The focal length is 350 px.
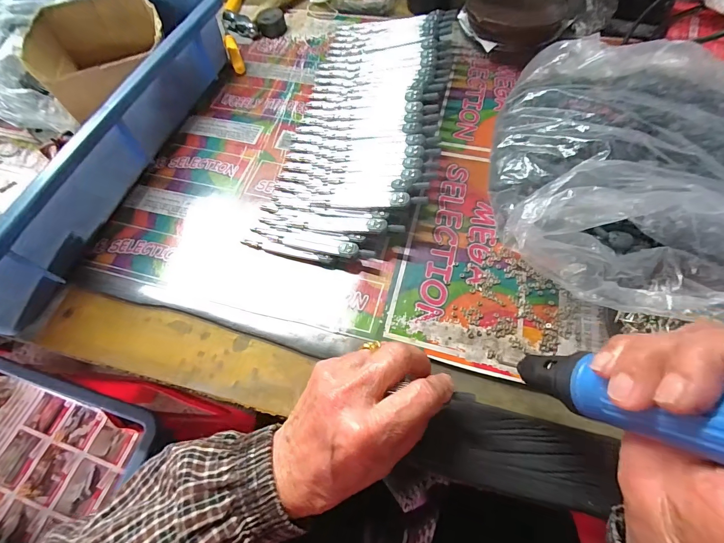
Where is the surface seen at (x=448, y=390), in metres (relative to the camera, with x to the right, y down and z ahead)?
(0.053, 0.073, 0.212)

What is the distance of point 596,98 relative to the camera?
319 mm

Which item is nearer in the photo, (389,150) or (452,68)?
(389,150)

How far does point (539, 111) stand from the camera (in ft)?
1.125

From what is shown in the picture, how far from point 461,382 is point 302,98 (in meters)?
0.371

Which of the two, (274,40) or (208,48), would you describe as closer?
(208,48)

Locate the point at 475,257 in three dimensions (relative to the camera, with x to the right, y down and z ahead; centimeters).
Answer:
(10.3, -1.3, 31.5)

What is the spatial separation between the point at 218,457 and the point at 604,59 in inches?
17.63

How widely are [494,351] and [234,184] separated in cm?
30.3

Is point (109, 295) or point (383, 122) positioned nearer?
point (109, 295)

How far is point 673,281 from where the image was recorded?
0.268 metres

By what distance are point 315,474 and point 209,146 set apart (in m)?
0.361

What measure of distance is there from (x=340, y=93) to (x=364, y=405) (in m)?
0.359

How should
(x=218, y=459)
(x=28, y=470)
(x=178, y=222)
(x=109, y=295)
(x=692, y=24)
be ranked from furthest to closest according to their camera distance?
(x=692, y=24), (x=28, y=470), (x=178, y=222), (x=109, y=295), (x=218, y=459)

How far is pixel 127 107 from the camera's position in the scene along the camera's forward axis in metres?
0.329

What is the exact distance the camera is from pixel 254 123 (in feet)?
1.343

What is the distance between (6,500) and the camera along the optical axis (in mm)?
384

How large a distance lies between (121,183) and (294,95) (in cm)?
21.9

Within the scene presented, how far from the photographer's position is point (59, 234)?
0.298 meters

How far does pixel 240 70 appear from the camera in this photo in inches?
17.52

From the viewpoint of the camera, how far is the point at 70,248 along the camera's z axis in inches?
12.41

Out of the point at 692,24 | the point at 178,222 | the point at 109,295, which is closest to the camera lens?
the point at 109,295

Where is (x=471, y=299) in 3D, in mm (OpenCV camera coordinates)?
(94, 24, 296)
